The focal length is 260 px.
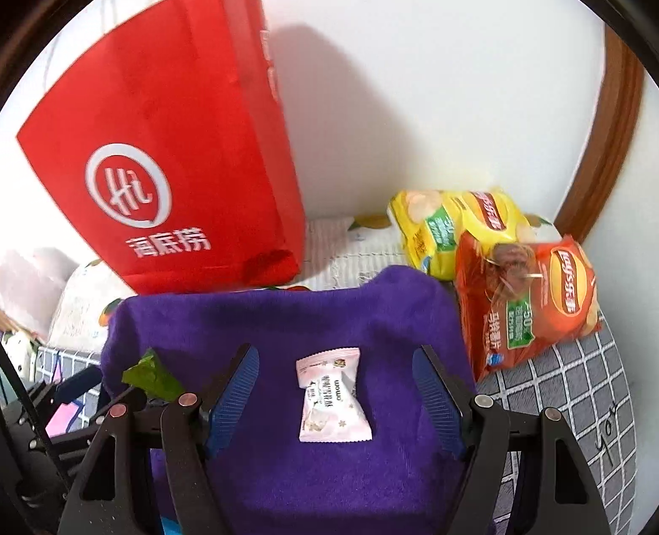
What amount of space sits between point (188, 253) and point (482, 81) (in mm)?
352

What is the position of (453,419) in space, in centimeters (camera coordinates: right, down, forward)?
(3.8, 4.7, 6.4)

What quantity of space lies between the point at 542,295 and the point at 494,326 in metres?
0.057

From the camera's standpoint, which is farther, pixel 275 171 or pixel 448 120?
pixel 448 120

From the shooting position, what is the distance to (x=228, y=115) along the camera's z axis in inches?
4.81

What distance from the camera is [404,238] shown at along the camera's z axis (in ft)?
0.845

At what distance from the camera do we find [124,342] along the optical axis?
21.0 cm

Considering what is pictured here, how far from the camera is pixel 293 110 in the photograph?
0.756 feet

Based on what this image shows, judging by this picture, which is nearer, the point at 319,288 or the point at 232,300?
the point at 232,300

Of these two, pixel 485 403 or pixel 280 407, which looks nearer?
pixel 485 403

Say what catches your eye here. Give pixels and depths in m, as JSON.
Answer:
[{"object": "yellow chips bag", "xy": [449, 229], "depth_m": 0.223}, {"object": "green packet", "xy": [149, 375], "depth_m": 0.165}, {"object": "orange chips bag", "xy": [529, 297], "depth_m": 0.167}]

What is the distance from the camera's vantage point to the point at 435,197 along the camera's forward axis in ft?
0.811

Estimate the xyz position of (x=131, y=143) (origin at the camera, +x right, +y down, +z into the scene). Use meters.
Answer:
(-0.129, -0.083, 0.118)

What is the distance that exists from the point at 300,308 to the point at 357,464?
13.5 cm

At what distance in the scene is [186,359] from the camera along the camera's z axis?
21.5cm

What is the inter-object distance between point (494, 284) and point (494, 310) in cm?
2.1

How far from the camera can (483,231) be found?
22.4 cm

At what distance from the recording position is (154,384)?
0.163 meters
